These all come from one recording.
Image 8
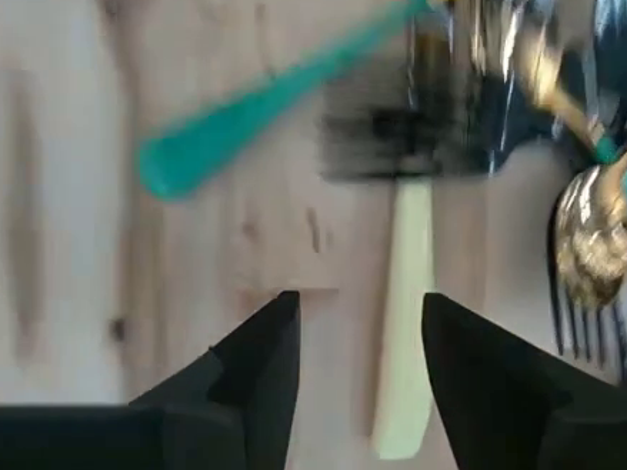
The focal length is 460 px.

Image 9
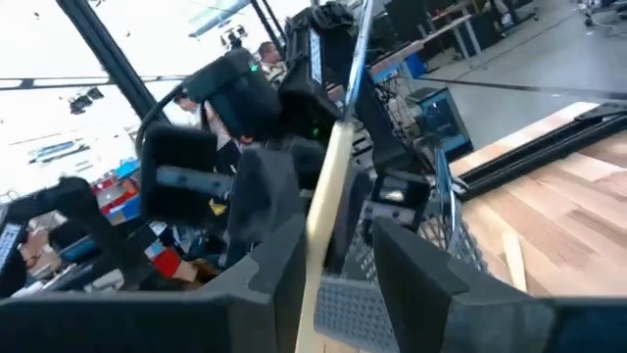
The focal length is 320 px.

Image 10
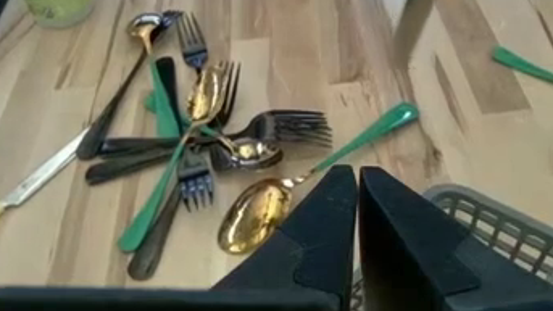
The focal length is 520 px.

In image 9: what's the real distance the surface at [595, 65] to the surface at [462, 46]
90.6 inches
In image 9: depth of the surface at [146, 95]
22.2 inches
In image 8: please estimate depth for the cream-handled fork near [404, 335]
6.7 inches
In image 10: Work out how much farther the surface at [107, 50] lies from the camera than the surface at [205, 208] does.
5.6 inches
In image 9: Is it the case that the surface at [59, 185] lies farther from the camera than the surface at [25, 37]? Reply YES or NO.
NO
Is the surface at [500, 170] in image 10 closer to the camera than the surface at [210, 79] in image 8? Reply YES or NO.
NO
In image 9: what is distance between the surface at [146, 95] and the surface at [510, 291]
24.7 inches
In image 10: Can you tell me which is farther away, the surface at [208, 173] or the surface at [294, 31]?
the surface at [294, 31]
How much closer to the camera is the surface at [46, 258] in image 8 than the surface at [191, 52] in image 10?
16.2 inches
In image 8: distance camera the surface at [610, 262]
6.6 inches
